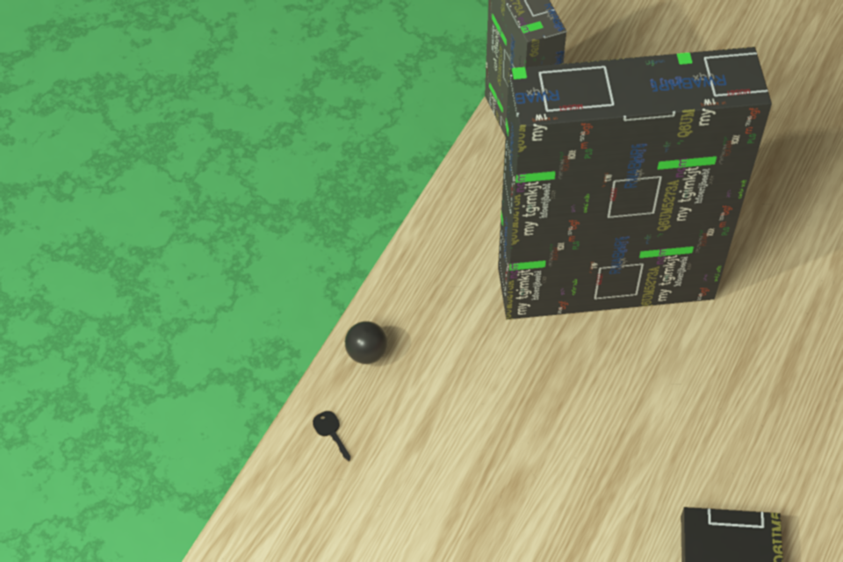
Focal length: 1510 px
Say the depth of the box near (x=625, y=179). (Unit: m) Roughly is fine. Leave out the unit. 1.2
What distance is the key near (x=330, y=429) from the camera at, in m? Roughly is fine. Leave out the unit. 1.3
Find the distance between the ball near (x=366, y=342) and the camera. (Unit: m) Roughly is fine. Leave out the unit. 1.4
Need depth of pixel (x=715, y=98) from the camera. (Unit: m) Roughly is fine. Leave out the unit. 1.2
Which is farther away in this picture, pixel (x=793, y=49) or pixel (x=264, y=379)? pixel (x=264, y=379)
Distance between the key near (x=330, y=429) and the box near (x=625, y=179) please
(Unit: m) Roughly is fine. Leave out the unit. 0.3
What is the distance between the camera and pixel (x=624, y=240), in m? Roughly is fine. Leave out the unit. 1.3
Distance of pixel (x=670, y=250) from the lens, in m? Roughly is fine. Leave out the unit. 1.3
